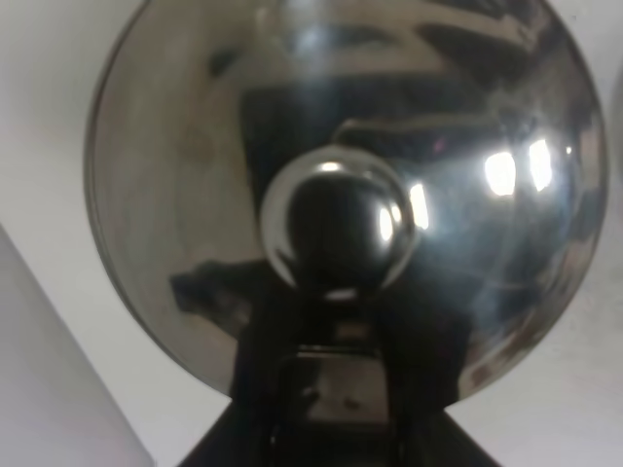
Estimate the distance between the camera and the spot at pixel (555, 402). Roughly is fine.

About 25 cm

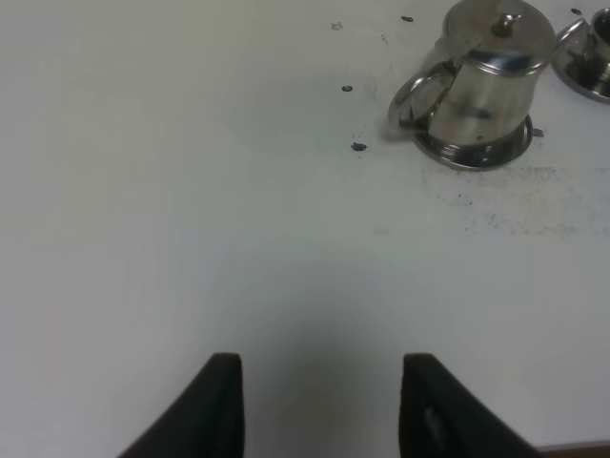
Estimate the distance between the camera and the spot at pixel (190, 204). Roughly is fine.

About 40 cm

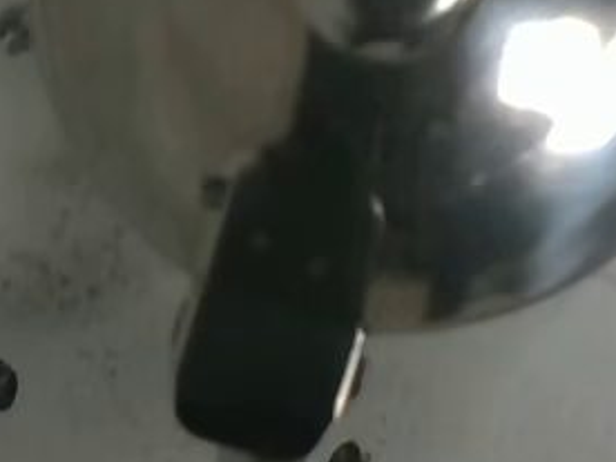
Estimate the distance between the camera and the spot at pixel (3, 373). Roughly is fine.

About 23 cm

